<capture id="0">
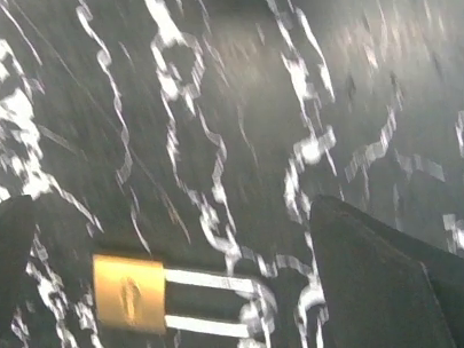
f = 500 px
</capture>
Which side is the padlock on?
Left.

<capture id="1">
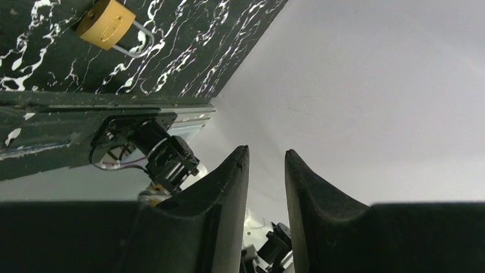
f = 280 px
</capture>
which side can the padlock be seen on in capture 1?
Left.

